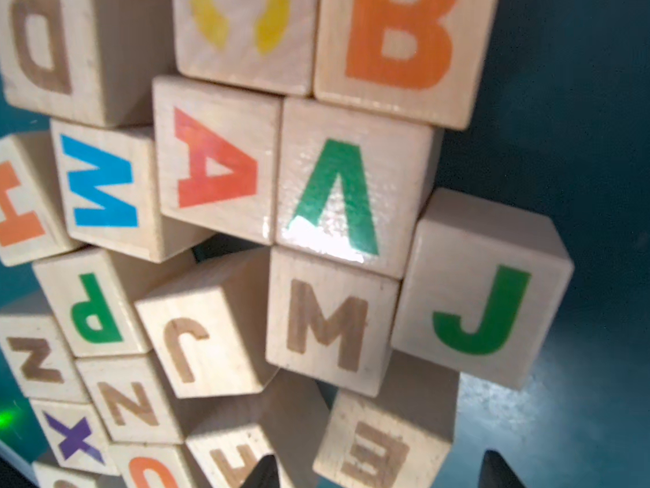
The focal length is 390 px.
The camera is separated from the point at [452, 228] by 72 millimetres.
The camera's distance to the point at [96, 317] comes out to 116 millimetres.
Between the point at [115, 214] and the letter blocks at [344, 192], the lens is nearest to the letter blocks at [344, 192].
In the depth comparison of the point at [339, 92] and the point at [249, 262], the closer one is the point at [339, 92].
The depth of the point at [81, 173] is 102 millimetres.
In the real scene, the letter blocks at [344, 192] and the point at [452, 228] are separated by 22 millimetres, point to point.
